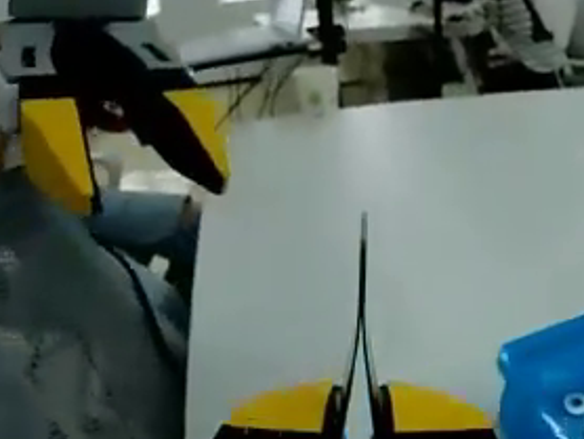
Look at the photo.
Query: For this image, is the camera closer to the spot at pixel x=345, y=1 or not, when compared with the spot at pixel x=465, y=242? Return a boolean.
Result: false
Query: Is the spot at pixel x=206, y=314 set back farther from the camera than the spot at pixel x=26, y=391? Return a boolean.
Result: true
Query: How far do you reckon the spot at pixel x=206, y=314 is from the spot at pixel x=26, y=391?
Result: roughly 6 inches
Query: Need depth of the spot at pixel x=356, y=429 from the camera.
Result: 9 inches.
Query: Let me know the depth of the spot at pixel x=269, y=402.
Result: Looks like 4 inches.
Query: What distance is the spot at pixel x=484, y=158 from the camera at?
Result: Its depth is about 19 inches.
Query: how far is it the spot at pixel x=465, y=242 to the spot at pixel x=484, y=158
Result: approx 7 inches
